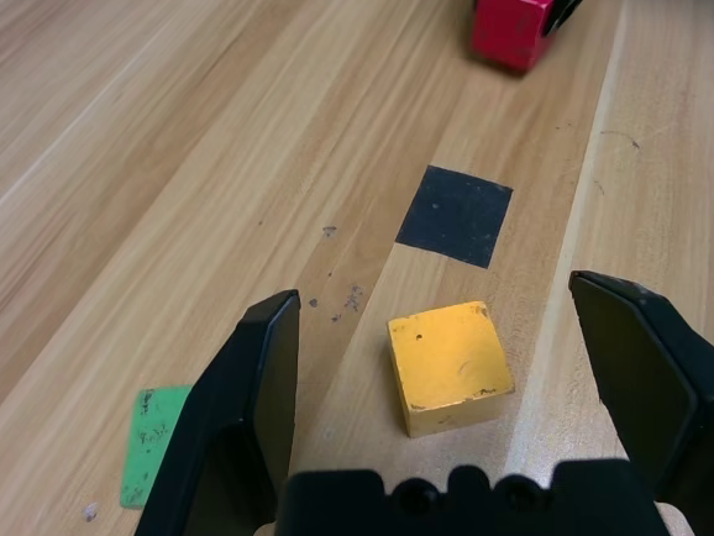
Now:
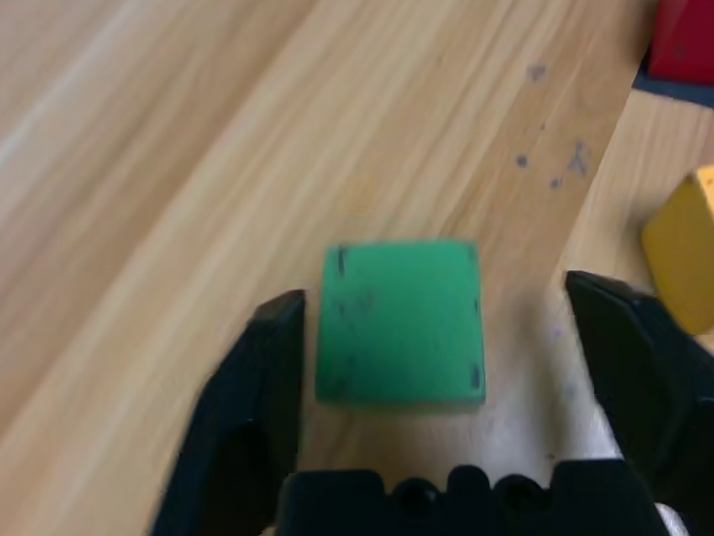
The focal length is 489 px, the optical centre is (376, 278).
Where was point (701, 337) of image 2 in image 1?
[414, 432]
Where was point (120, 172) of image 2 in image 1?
[4, 325]
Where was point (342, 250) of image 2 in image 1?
[147, 397]
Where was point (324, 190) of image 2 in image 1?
[166, 333]
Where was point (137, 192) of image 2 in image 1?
[17, 341]
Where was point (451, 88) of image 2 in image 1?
[267, 246]
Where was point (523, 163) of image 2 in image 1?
[314, 304]
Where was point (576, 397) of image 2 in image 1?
hidden
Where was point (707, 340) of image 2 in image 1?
[422, 433]
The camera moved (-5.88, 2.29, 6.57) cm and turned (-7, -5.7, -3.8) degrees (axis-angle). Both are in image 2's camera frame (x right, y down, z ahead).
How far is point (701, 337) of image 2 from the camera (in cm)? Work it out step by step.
Same point in image 1: (414, 432)
Lens distortion: small
With the camera's turn undone = (414, 432) rotated by (7, 5.7, 3.8) degrees = (453, 374)
Shift in x = 453 − 701 = -248 px
Pixels from centre = 453 − 376 = 77 px
Depth = (focal length × move right − pixels from centre × move ahead) ÷ shift = (489 × (-5.88) − 77 × 6.57) ÷ (-248) = (-2875.32 − 505.89) ÷ (-248) = -3381.21 ÷ (-248) = 13.6 cm
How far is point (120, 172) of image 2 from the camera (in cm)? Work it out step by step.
Same point in image 1: (4, 325)
Lens distortion: small
With the camera's turn undone = (4, 325) rotated by (7, 5.7, 3.8) degrees = (76, 242)
Shift in y = 242 − 172 = 70 px
Pixels from centre = 242 − 278 = -36 px
Depth = (focal length × move down − pixels from centre × move ahead) ÷ shift = (489 × 2.29 − (-36) × 6.57) ÷ 70 = (1119.81 − (-236.52)) ÷ 70 = 1356.33 ÷ 70 = 19.4 cm
